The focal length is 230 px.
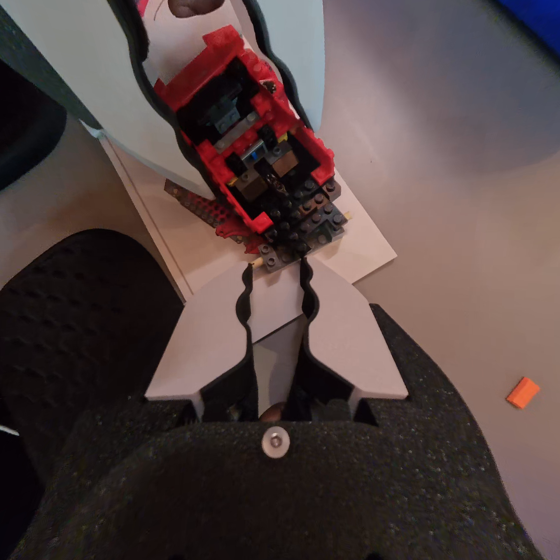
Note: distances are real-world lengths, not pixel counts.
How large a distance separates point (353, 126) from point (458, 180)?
0.07 m

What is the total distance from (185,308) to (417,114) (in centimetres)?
17.6

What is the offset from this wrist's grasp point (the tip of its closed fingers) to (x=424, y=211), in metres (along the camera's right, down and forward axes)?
(0.089, -0.032, -0.002)

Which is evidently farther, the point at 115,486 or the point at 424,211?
the point at 424,211

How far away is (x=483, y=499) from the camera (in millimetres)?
45

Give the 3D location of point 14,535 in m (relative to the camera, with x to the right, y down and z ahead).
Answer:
(-0.190, 0.184, 0.169)

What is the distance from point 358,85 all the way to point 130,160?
166mm

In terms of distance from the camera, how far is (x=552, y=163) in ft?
0.44

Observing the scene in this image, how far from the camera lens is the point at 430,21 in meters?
0.15

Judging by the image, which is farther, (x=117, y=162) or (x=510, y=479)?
(x=117, y=162)

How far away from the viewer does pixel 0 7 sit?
6.4 cm

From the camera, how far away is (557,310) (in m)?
0.13

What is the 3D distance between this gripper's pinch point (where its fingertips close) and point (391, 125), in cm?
11.3

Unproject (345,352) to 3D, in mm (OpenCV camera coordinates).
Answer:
(21, 23, 74)

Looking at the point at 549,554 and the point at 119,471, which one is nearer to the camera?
the point at 119,471

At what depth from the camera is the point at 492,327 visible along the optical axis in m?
0.13

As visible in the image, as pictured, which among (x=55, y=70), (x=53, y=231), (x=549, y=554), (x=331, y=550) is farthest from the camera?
(x=53, y=231)

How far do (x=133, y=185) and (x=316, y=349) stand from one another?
0.18 meters

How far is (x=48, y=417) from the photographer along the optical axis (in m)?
0.14

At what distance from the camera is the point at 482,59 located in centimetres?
14.3

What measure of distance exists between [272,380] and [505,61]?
0.24 meters

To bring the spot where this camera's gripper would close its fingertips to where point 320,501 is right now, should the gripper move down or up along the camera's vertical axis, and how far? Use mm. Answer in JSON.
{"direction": "down", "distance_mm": 49}

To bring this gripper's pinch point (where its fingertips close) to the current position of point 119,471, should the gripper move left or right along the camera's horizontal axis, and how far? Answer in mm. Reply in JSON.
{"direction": "left", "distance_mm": 30}

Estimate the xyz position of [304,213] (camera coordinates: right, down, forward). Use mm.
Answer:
(14, -38, 133)

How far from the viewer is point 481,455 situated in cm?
5.1

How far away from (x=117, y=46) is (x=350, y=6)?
0.548ft

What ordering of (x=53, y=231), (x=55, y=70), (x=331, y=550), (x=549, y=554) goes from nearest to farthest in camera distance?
(x=331, y=550)
(x=55, y=70)
(x=549, y=554)
(x=53, y=231)
